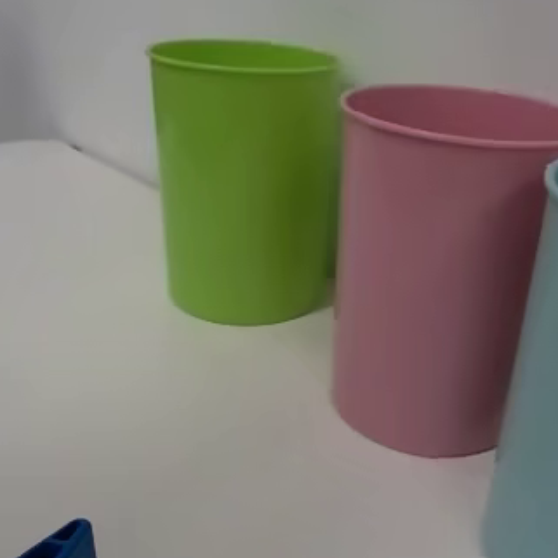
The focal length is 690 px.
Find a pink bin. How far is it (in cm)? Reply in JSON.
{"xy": [440, 219], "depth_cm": 38.6}
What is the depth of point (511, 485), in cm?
36.2
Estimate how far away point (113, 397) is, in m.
0.507
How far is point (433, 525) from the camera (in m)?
0.418
